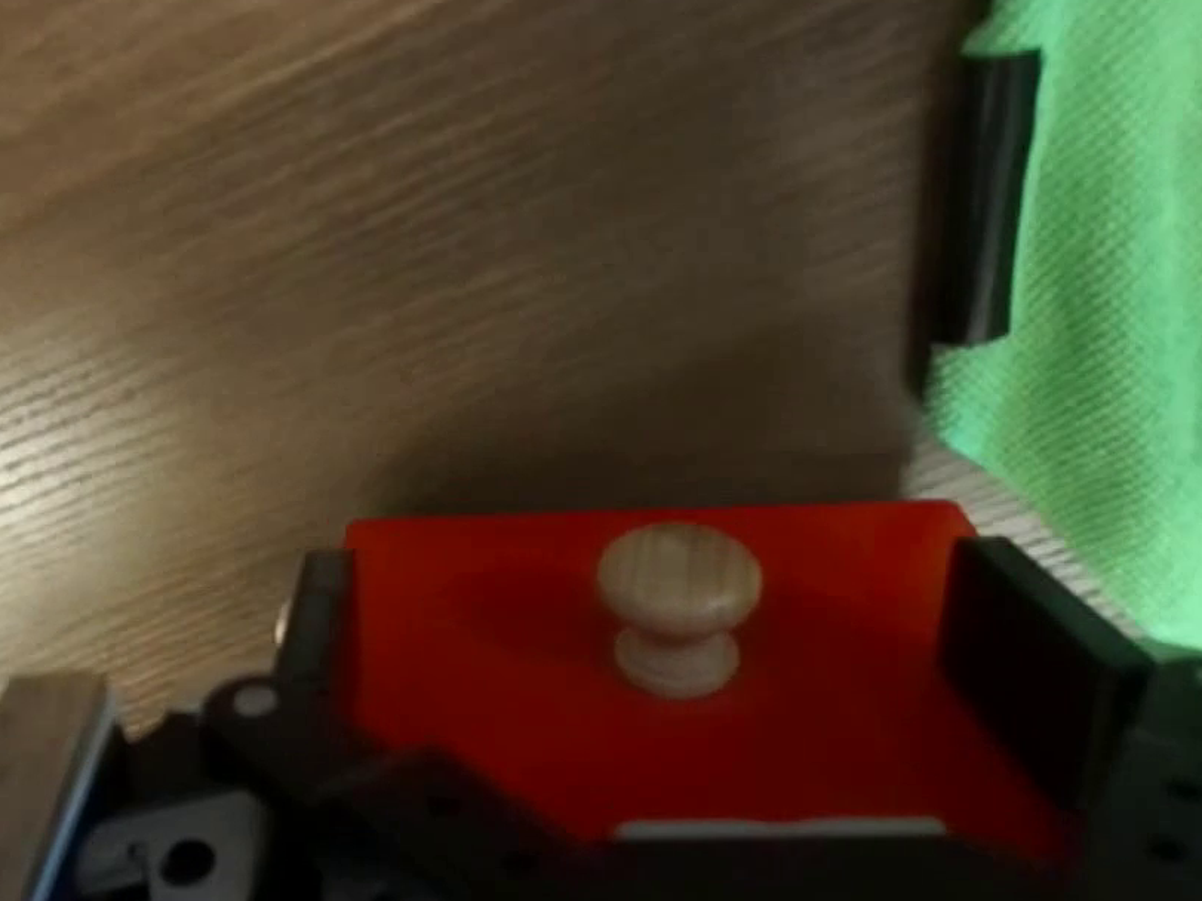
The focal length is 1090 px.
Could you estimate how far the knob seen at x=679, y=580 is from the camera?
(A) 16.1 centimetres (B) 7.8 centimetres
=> A
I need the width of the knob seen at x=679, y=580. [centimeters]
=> 2.1 centimetres
